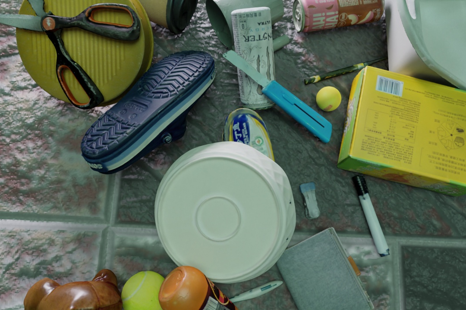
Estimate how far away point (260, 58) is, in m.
0.574
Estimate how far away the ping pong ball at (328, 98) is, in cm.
64.6
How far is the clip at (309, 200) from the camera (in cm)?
61.4
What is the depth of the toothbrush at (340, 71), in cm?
67.9
